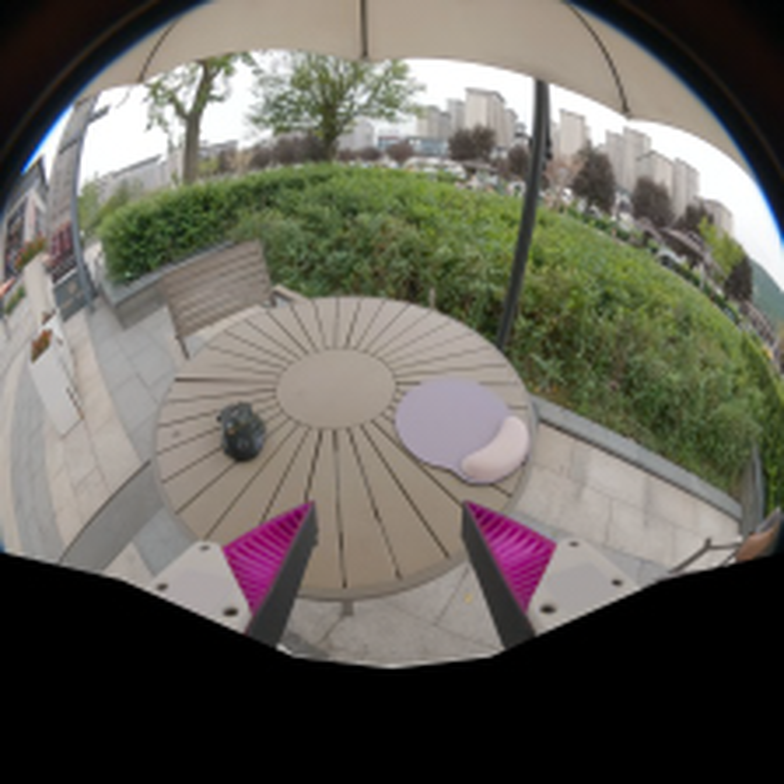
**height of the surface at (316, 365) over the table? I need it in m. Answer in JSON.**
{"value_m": 0.000}

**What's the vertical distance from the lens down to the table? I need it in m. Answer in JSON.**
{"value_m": 0.416}

